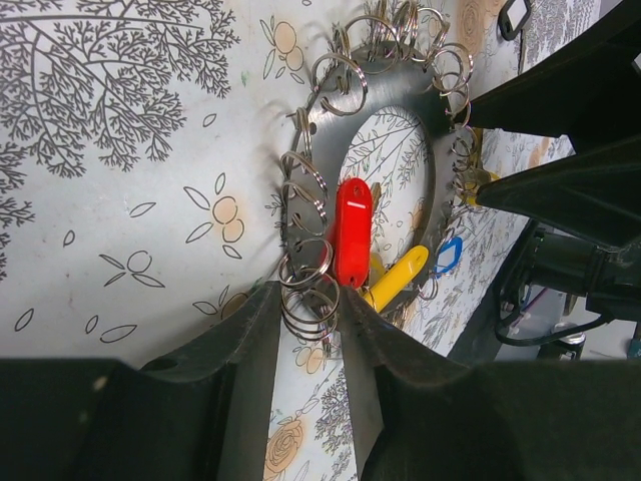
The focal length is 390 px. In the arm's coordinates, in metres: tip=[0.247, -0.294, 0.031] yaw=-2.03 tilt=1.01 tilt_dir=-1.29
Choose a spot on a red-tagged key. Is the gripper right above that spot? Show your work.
Red-tagged key: pixel (353, 224)
Where the gripper would land: (290, 285)
Gap right in the picture ~ 0.029 m
Gap up in the picture ~ 0.021 m
Picture right, in the arm's axes = (cos(yaw), sin(yaw)) = (cos(-2.03), sin(-2.03)) = (-0.443, -0.896)
Picture up, in the arm's axes = (-sin(yaw), cos(yaw)) = (0.896, -0.443)
Move = gap right * picture right + gap up * picture up = 0.029 * (-0.443, -0.896) + 0.021 * (0.896, -0.443) = (0.006, -0.035) m
Target = tip + move = (0.247, -0.294) + (0.006, -0.035) = (0.253, -0.329) m
Length of the move = sqrt(0.006**2 + (-0.035)**2) = 0.036 m
Lined up (within 0.02 m)? 0.036 >= 0.02, so no
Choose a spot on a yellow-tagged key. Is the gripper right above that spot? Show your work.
Yellow-tagged key: pixel (399, 276)
Where the gripper would land: (290, 285)
Gap right in the picture ~ 0.056 m
Gap up in the picture ~ -0.007 m (as if seen from straight overhead; perspective puts the point's pixel above the landing spot)
Picture right, in the arm's axes = (cos(yaw), sin(yaw)) = (cos(-2.03), sin(-2.03)) = (-0.443, -0.896)
Picture up, in the arm's axes = (-sin(yaw), cos(yaw)) = (0.896, -0.443)
Move = gap right * picture right + gap up * picture up = 0.056 * (-0.443, -0.896) + (-0.007) * (0.896, -0.443) = (-0.031, -0.047) m
Target = tip + move = (0.247, -0.294) + (-0.031, -0.047) = (0.216, -0.341) m
Length of the move = sqrt((-0.031)**2 + (-0.047)**2) = 0.056 m
Lined up (within 0.02 m)? 0.056 >= 0.02, so no
